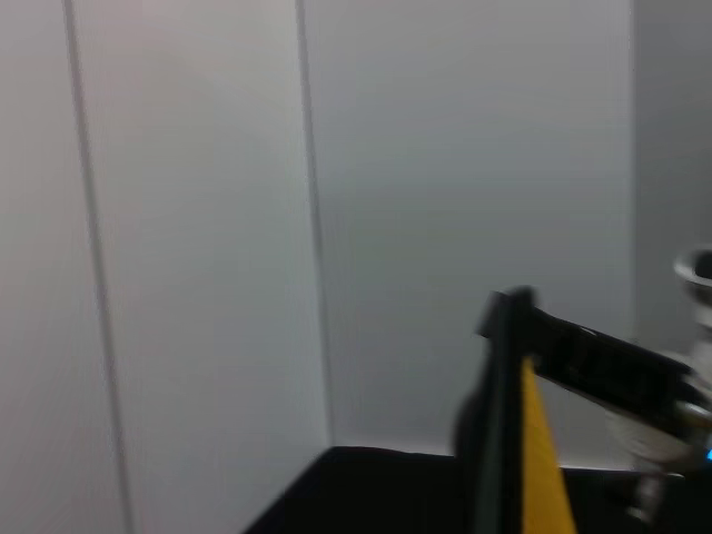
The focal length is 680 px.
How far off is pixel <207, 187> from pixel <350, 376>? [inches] 13 inches
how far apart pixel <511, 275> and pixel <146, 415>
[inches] 17 inches
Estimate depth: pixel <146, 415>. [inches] 23 inches
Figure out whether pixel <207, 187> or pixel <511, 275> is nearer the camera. pixel <207, 187>
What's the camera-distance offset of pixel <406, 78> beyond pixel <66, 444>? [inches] 11 inches
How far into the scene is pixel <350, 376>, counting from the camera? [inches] 34 inches
